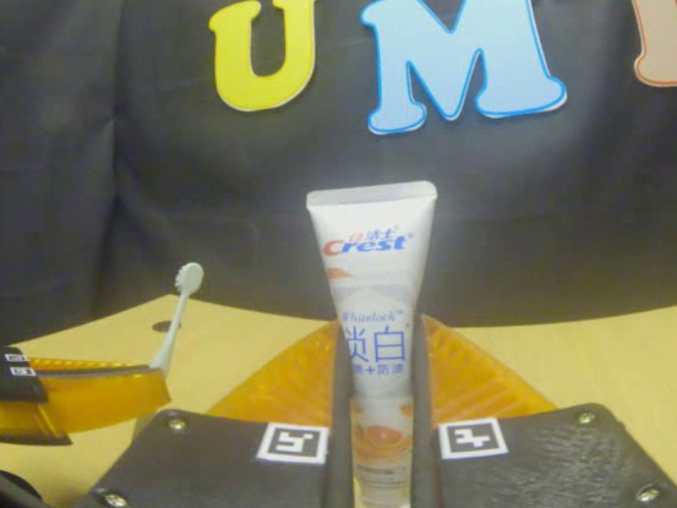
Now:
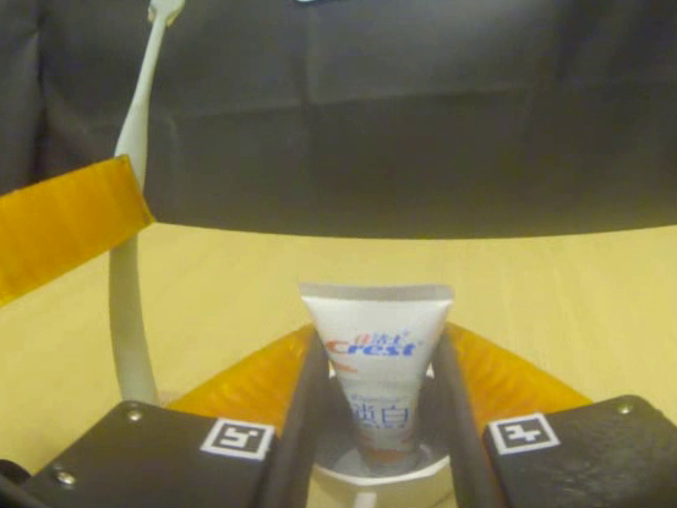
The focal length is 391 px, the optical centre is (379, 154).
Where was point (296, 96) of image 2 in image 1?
hidden
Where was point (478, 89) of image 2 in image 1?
[522, 212]
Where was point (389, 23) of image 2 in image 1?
[451, 158]
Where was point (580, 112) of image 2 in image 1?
[605, 226]
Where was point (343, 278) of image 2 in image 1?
hidden
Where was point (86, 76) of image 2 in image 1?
[166, 171]
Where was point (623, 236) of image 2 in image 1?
[637, 326]
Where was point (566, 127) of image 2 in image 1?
[593, 240]
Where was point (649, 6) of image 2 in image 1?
[664, 129]
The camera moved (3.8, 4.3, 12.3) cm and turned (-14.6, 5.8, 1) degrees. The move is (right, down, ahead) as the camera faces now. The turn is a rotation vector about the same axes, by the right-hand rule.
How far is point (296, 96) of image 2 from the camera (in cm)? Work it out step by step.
Same point in image 1: hidden, so can't triangulate
Estimated depth ≈ 56.5 cm
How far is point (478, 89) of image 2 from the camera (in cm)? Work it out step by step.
Same point in image 1: (522, 212)
Lens distortion: too large to triangulate
Estimated depth ≈ 49.7 cm
